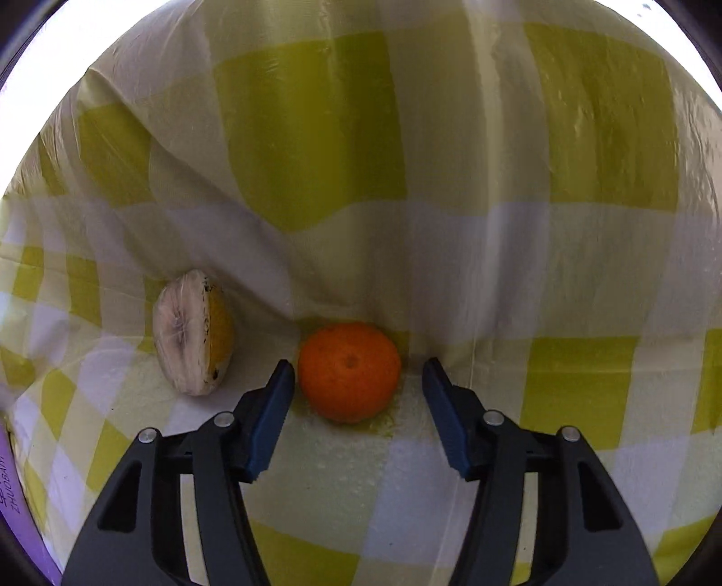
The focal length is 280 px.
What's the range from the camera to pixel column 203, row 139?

I'd say 2.5 in.

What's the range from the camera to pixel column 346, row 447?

I'd say 4.6 in.

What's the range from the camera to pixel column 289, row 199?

I'd say 3.1 in.

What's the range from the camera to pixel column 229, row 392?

I'd say 5.2 in.

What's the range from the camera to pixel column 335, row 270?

I'd say 3.9 in.

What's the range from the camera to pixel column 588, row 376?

I'd say 3.6 in.

